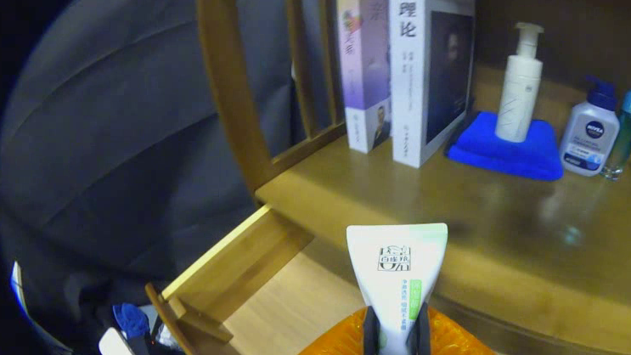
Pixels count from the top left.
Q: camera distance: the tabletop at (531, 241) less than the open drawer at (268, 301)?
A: Yes
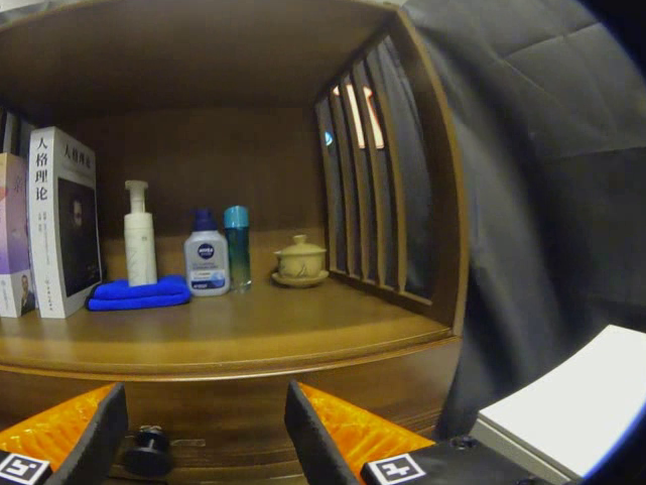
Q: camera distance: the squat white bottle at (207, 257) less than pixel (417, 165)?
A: Yes
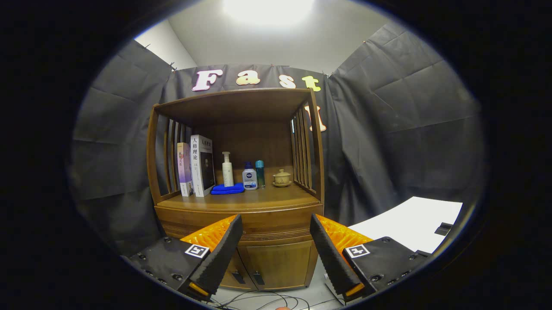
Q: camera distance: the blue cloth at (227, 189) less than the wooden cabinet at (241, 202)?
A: No
